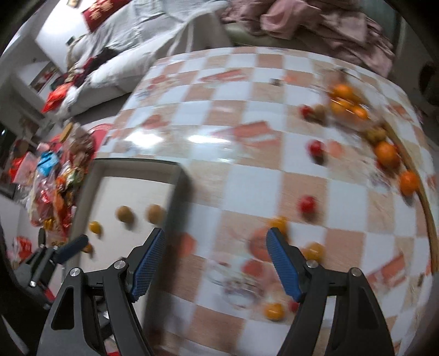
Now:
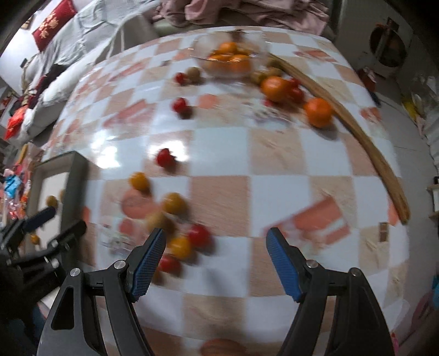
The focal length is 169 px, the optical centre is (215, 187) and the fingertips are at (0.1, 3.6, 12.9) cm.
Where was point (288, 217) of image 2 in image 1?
[380, 267]
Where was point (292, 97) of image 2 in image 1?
[394, 164]
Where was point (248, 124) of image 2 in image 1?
[367, 184]
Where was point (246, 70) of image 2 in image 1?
[365, 126]
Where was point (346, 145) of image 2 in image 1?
[416, 211]
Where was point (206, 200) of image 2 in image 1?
[336, 251]
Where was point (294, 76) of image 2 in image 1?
[392, 140]
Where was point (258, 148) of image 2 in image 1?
[371, 209]
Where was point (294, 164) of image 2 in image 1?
[389, 226]
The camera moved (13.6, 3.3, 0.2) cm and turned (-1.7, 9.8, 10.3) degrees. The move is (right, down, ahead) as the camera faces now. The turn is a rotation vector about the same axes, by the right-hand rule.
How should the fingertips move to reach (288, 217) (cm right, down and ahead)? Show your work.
In image 1: (380, 267)
Lens distortion: too large to triangulate
Depth ≈ 15.8 cm
Right of the camera ≈ 7.4 cm
Down from the camera ≈ 3.1 cm
Offset = (right, down, depth) - fingertips = (7.4, 3.1, 15.8) - (0.1, 3.6, 12.9) = (7.3, -0.5, 2.9) cm
Would closing now pinch that exact spot? no
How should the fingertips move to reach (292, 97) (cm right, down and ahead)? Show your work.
In image 1: (394, 164)
Lens distortion: too large to triangulate
Depth ≈ 19.0 cm
Right of the camera ≈ 10.5 cm
Down from the camera ≈ -12.2 cm
Offset = (right, down, depth) - fingertips = (10.5, -12.2, 19.0) - (0.1, 3.6, 12.9) = (10.4, -15.8, 6.1) cm
Would closing now pinch that exact spot? no
